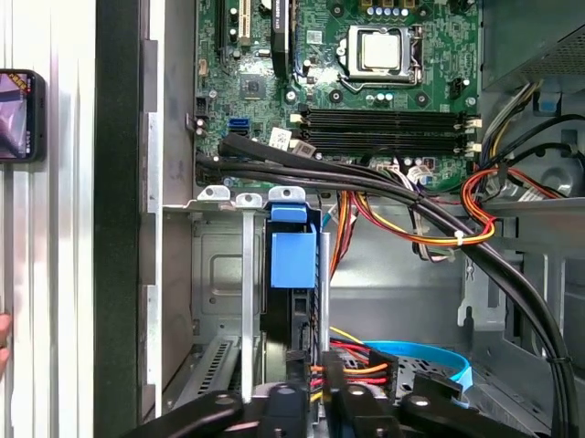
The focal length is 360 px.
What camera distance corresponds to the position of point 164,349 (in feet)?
0.751

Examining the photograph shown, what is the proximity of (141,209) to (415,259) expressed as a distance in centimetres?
25.5

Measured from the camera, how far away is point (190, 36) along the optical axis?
29.9cm

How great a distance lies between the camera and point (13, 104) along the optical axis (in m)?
0.307

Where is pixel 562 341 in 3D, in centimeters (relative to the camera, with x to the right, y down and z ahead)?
(15.1, 6.6, 20.0)

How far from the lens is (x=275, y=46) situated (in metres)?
0.243

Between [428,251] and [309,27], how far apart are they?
0.214 m

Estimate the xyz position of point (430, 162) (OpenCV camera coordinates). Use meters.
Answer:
(0.117, -0.052, 0.309)

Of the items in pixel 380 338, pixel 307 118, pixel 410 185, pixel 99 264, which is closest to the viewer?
pixel 99 264

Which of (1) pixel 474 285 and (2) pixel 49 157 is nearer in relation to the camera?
(1) pixel 474 285

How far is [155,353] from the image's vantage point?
160 mm

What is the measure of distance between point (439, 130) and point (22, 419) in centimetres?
45.0

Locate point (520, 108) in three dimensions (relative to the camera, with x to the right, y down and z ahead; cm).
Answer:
(19.2, -9.8, 30.2)

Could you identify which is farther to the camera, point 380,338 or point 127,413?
point 380,338

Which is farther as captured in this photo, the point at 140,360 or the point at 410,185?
the point at 410,185

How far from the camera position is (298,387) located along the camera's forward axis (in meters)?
0.113

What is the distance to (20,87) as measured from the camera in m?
0.307

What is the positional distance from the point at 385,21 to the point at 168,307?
29.4 cm

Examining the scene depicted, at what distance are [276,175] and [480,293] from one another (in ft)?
0.588

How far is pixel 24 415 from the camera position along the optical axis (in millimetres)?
323

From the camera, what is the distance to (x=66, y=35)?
0.321 m

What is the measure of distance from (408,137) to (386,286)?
13.4 cm

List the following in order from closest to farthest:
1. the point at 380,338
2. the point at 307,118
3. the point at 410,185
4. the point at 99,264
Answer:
the point at 99,264, the point at 410,185, the point at 307,118, the point at 380,338
